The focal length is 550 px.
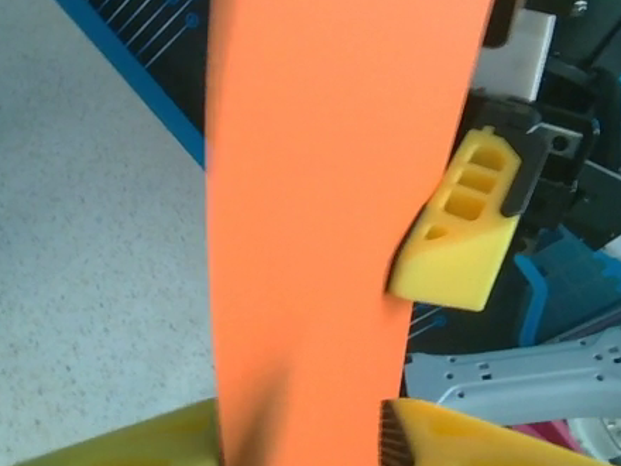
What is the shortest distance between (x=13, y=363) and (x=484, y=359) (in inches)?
14.16

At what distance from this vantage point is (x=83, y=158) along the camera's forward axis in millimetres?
539

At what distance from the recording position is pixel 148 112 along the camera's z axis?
670mm

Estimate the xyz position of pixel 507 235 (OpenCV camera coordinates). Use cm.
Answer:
(5.9, 0.1, 16.4)

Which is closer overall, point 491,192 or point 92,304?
point 491,192

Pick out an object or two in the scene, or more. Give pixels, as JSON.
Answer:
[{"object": "orange sheet", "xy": [338, 165]}]

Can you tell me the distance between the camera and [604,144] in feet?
0.89

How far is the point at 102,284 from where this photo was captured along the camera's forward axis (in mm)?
475

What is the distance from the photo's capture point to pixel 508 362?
1.479ft

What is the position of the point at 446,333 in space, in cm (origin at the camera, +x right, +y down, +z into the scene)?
(20.0, 14.8, 81.1)

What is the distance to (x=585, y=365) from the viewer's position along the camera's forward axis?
16.96 inches

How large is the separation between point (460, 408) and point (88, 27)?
610 mm

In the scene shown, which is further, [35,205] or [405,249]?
[35,205]

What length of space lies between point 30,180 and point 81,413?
20.7 cm

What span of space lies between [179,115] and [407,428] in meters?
0.71

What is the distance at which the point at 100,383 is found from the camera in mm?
424

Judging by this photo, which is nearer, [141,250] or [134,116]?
[141,250]

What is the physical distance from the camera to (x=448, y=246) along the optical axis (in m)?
0.16
